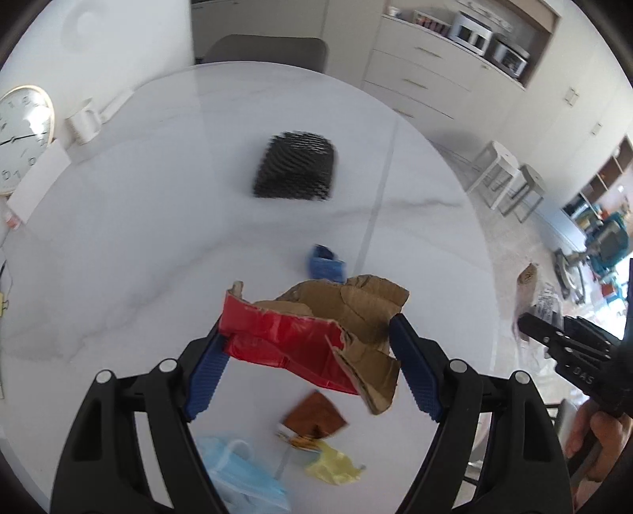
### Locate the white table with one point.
(158, 237)

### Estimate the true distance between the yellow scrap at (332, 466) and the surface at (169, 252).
Around 12.2 inches, point to point.

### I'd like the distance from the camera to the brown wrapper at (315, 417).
8.0 inches from the camera.

